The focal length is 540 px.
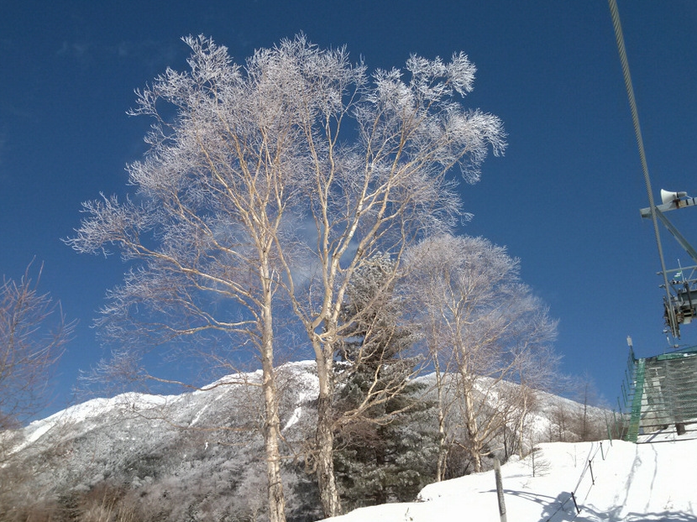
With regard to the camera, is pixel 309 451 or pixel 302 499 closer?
pixel 309 451

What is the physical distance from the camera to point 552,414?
140 ft

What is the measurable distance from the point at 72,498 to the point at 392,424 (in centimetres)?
1573

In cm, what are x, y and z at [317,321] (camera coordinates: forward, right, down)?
(1334, -78, 149)

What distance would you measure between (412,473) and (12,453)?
16.9 meters

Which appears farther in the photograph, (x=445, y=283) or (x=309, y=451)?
(x=445, y=283)

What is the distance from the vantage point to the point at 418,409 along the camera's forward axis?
2346 cm

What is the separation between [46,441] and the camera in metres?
10.7

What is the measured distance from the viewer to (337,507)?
500 inches

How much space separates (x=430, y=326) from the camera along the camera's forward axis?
2191cm

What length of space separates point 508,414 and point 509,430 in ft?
18.8

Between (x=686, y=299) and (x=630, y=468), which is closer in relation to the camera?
(x=630, y=468)

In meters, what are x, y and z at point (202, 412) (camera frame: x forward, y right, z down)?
(21.30, -5.74, 5.96)

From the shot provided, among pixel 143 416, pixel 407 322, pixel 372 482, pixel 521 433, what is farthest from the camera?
pixel 521 433

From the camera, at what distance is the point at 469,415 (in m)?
23.2

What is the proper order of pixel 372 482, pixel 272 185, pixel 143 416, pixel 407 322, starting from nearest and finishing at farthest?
pixel 143 416 < pixel 272 185 < pixel 407 322 < pixel 372 482

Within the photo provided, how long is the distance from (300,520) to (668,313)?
20630mm

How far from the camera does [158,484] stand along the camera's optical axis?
1363 inches

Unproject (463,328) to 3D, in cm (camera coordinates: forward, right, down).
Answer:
(2419, 510, 298)

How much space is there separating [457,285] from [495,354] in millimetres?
3601

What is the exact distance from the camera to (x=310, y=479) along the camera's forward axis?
82.7 ft

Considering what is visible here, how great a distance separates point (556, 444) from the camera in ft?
72.3

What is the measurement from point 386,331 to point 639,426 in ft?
40.1
